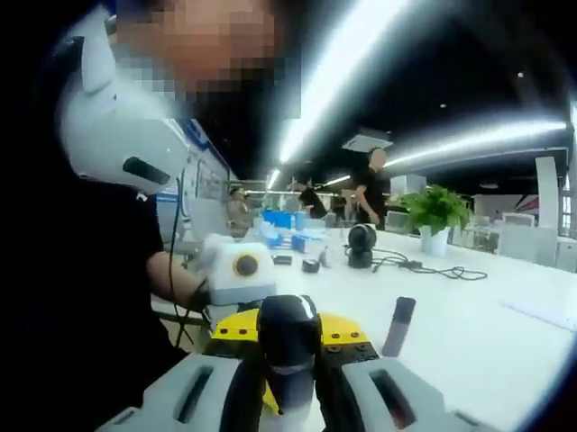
how far away is the green potted plant seen at (x=435, y=216) from the camera in this shot
(A) 390 mm
(B) 637 mm
B
Range to the dark rounded cap seen at (x=288, y=337)?
(A) 37 mm
(B) 179 mm
(C) 81 mm
(D) 17 mm
C
I'd like to know which is nearer the camera: the surface at (x=362, y=106) or the dark cylinder seen at (x=398, y=326).
(A) the dark cylinder seen at (x=398, y=326)
(B) the surface at (x=362, y=106)
A
Is the surface at (x=282, y=245) or the surface at (x=330, y=276) the nearer one?
(A) the surface at (x=282, y=245)
(B) the surface at (x=330, y=276)
B
